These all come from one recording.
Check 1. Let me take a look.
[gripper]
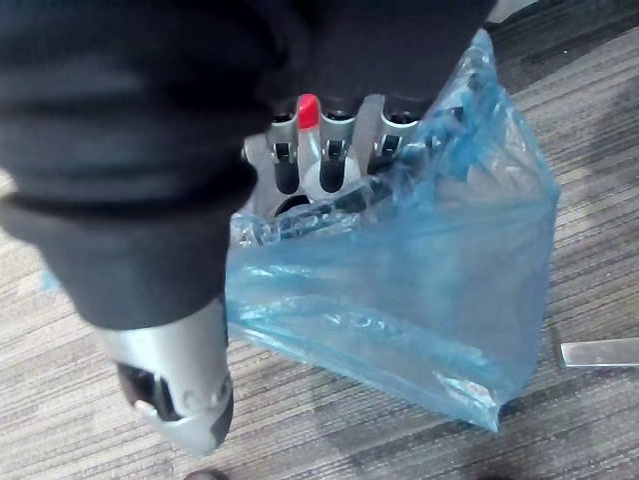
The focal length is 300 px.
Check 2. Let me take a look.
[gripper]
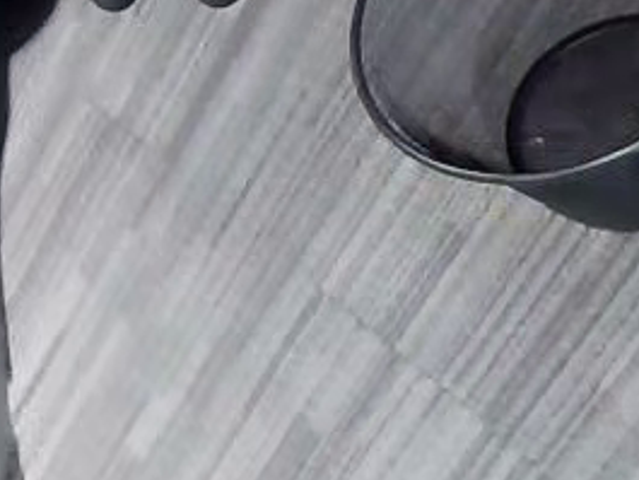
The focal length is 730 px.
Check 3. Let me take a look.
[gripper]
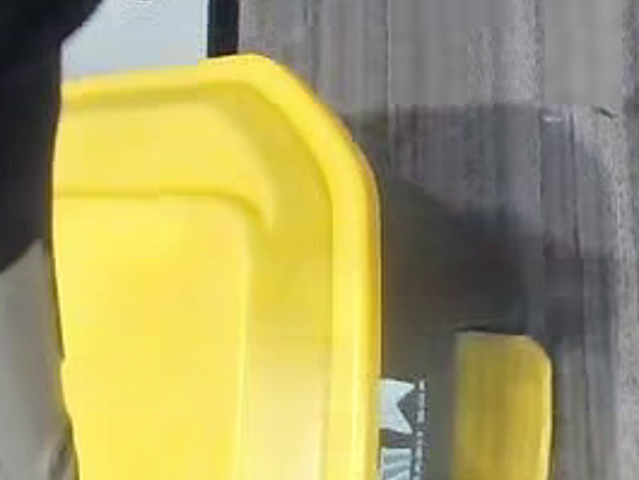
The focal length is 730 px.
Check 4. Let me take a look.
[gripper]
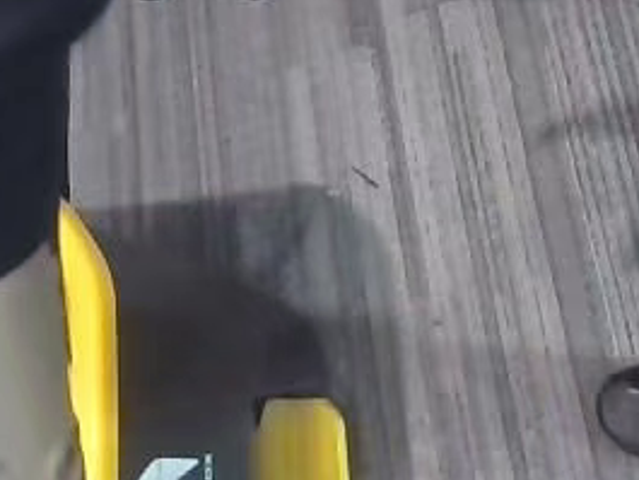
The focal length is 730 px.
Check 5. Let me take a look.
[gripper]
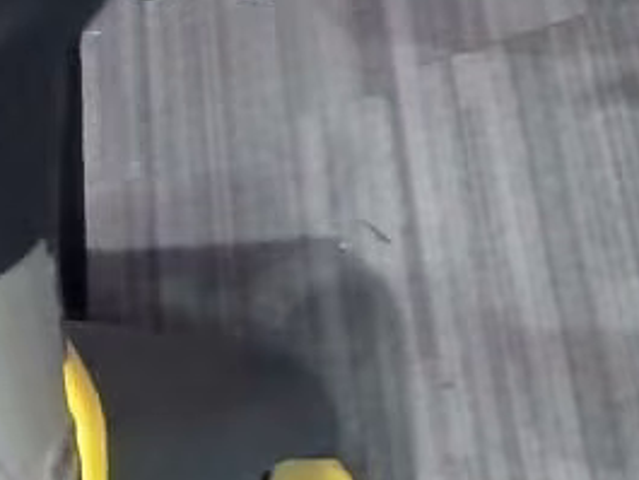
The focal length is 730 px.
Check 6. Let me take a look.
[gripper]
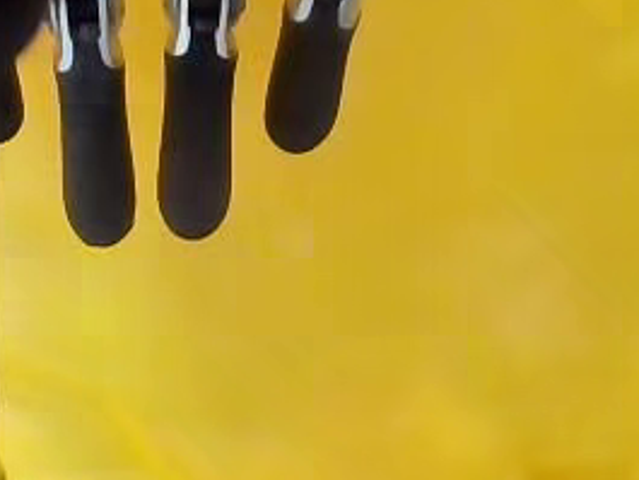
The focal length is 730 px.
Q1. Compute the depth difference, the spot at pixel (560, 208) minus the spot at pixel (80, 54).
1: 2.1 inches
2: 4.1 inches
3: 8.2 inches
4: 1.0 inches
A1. 2

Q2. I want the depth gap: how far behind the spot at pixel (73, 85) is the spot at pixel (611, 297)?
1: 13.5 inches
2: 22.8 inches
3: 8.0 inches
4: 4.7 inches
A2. 4

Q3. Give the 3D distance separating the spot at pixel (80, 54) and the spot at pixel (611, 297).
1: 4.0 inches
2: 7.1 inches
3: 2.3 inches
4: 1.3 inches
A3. 2

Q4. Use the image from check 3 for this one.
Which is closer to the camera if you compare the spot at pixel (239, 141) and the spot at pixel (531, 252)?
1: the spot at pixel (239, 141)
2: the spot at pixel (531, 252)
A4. 1

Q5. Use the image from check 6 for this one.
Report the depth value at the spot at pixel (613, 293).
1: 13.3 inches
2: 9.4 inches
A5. 2

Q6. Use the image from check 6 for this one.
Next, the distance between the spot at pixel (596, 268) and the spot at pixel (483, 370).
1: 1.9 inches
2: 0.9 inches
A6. 1

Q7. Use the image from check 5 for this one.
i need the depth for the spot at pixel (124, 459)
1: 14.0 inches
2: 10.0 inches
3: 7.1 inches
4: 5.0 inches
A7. 1

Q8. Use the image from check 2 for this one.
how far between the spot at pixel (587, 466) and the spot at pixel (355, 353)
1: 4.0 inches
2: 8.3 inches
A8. 2

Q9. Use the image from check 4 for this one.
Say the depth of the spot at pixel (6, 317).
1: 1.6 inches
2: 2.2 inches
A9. 2

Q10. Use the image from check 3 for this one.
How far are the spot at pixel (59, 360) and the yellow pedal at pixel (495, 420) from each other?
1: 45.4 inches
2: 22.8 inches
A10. 2

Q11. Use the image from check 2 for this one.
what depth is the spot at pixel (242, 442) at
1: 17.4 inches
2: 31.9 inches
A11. 2

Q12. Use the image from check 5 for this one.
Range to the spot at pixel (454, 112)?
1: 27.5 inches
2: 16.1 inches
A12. 1

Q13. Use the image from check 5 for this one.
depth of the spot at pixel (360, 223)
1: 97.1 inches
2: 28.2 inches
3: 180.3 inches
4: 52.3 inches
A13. 2

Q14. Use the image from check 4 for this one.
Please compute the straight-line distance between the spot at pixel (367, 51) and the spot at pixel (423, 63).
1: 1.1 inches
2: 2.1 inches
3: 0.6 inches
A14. 2

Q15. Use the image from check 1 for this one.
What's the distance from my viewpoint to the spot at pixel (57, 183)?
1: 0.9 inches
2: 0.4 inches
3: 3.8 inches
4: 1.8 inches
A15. 4

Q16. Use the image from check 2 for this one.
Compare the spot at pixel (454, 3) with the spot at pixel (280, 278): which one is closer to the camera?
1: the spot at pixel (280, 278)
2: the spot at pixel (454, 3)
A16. 2

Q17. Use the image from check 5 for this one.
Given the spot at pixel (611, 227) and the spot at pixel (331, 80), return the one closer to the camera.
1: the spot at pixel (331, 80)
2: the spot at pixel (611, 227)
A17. 2

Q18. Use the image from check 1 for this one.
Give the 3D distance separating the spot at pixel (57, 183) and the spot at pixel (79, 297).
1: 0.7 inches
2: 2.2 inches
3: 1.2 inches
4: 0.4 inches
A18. 3

